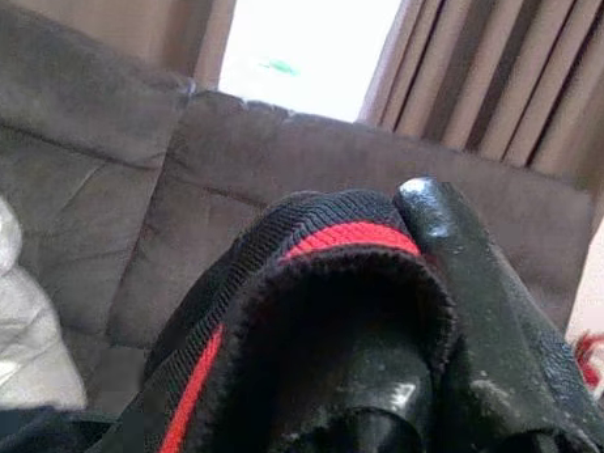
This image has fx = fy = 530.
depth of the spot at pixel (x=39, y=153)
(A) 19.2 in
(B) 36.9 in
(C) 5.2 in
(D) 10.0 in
B
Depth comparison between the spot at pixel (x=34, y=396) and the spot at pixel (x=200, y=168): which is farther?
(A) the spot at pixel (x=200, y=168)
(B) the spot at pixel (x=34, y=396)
A
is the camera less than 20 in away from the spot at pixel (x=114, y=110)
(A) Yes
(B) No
B
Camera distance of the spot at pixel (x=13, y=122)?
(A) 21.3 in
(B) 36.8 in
B
